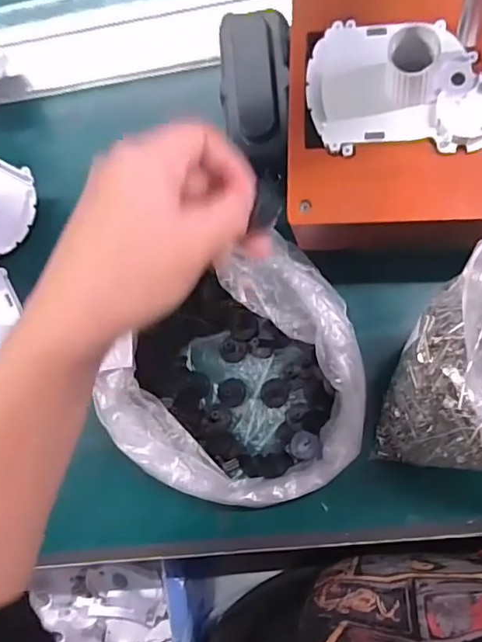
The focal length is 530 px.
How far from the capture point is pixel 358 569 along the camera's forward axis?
13.61 inches

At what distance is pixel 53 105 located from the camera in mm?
470

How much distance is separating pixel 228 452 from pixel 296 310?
11.0 cm

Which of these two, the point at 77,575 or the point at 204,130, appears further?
the point at 77,575

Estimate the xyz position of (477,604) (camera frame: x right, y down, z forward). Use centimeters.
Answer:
(14.0, 16.7, 26.6)

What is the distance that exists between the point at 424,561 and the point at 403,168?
0.268 meters

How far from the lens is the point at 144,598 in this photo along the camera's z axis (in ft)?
2.149

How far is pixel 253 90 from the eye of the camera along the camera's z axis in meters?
0.392

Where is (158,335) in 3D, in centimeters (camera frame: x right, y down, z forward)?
(-5.3, 1.7, 38.1)

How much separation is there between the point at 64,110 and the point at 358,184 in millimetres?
265

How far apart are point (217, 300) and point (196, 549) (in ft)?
0.578

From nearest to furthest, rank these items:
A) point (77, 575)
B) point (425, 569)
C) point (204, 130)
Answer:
point (204, 130) < point (425, 569) < point (77, 575)

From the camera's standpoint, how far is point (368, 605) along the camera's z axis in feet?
0.942

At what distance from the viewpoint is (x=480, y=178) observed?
29.5 centimetres

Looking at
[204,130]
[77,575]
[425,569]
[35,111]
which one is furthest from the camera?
[77,575]

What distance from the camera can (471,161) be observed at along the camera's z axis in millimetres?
297

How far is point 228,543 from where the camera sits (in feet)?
1.151

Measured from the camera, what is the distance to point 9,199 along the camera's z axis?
0.424 metres

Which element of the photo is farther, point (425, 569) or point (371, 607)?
point (425, 569)

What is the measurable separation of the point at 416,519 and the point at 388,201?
0.204 metres

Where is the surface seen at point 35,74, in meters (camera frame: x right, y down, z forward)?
(-0.150, -0.177, 0.480)

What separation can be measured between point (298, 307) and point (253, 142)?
4.91 inches
